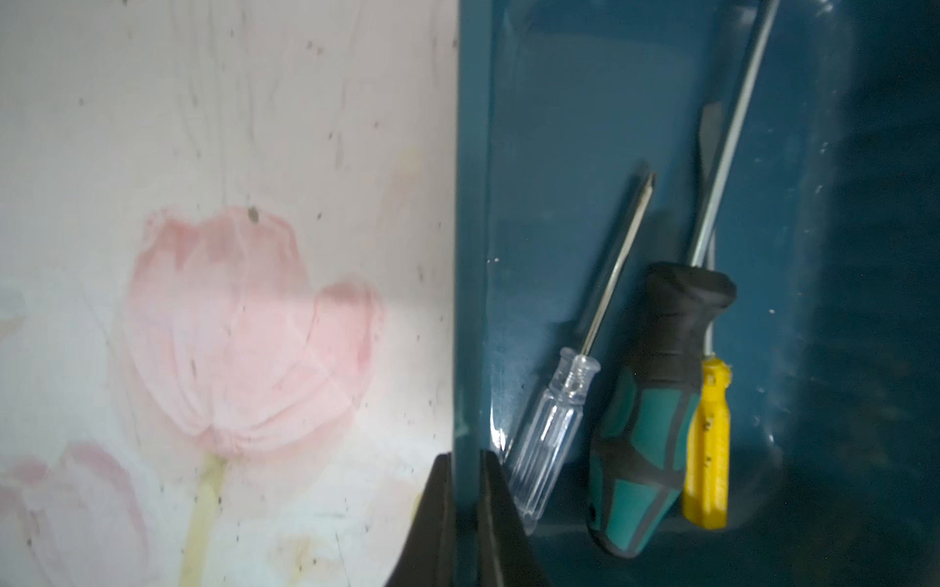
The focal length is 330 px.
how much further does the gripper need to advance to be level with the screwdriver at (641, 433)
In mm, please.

roughly 22 millimeters

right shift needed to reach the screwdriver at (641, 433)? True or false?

true

